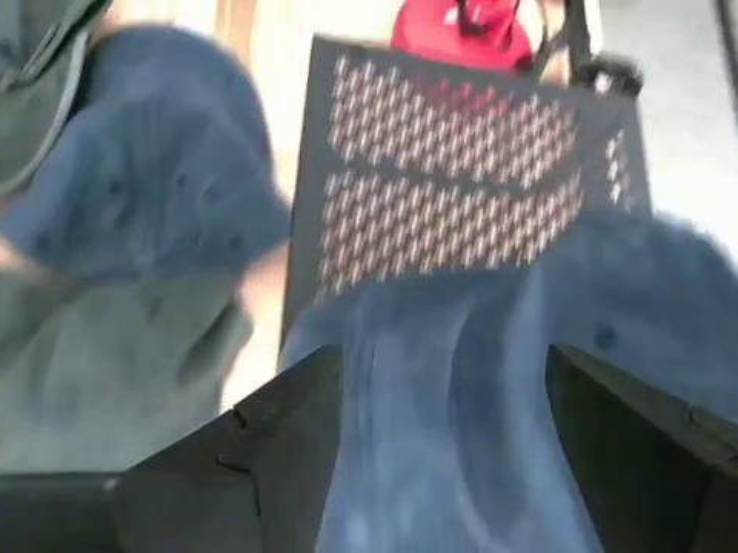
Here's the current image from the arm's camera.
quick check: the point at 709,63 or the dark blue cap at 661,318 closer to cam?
the dark blue cap at 661,318

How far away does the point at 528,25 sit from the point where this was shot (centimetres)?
around 50.1 centimetres

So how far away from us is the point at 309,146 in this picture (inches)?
around 11.2 inches

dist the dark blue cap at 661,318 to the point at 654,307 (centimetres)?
around 0.5 centimetres

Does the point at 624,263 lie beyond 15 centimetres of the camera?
yes

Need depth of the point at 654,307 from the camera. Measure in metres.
around 0.207 metres

